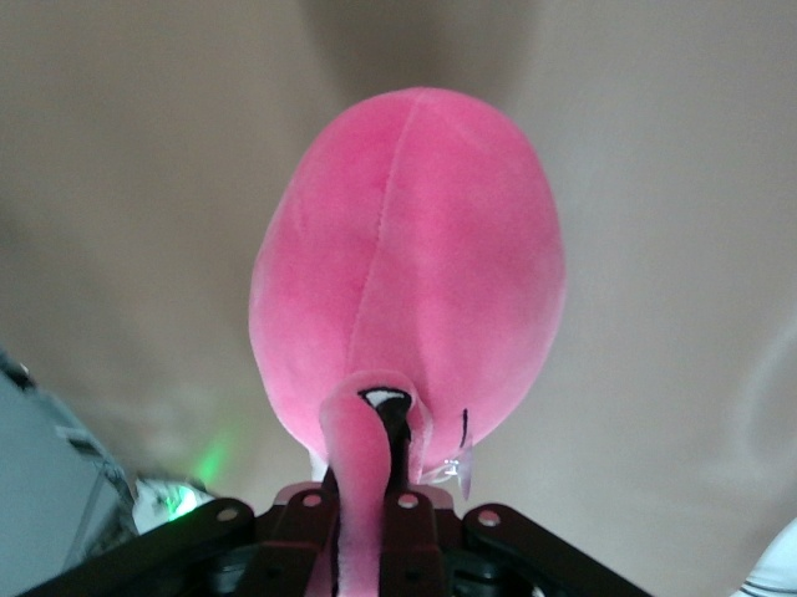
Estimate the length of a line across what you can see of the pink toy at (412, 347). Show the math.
Physical span: about 11.0 cm
Edges: (265, 237), (504, 416)
Span in pixels = sqrt((504 - 265)^2 + (416 - 237)^2) = 299 px
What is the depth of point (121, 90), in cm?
41.5
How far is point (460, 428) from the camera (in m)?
0.159
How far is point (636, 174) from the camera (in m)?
0.360
